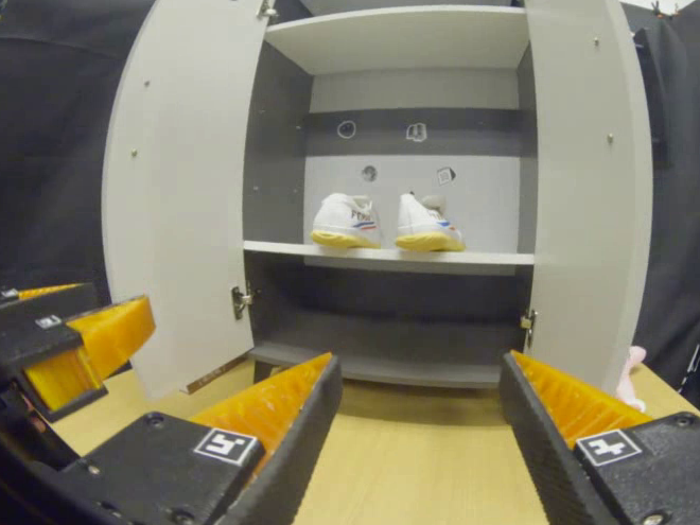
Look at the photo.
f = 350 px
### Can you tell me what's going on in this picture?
A gripper with orange and black fingers faces an open cabinet that has a pair of white shoes on its middle shelf, all on a light wood-look surface.

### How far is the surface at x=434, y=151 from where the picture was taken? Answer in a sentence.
In camera coordinates, the surface at x=434, y=151 has a depth of 69.8 centimeters.

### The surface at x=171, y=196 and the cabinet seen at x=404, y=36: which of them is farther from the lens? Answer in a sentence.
Between the surface at x=171, y=196 and the cabinet seen at x=404, y=36, the more distant from the lens is the cabinet seen at x=404, y=36.

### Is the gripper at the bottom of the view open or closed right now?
The gripper is open, with a wide gap between its two fingers.

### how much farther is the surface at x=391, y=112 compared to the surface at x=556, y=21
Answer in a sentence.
The surface at x=391, y=112 sits deeper in the scene than the surface at x=556, y=21, by 47.3 centimeters.

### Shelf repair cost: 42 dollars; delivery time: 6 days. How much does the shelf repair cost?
The shelf repair costs 42 dollars.

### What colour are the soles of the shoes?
Yellow.

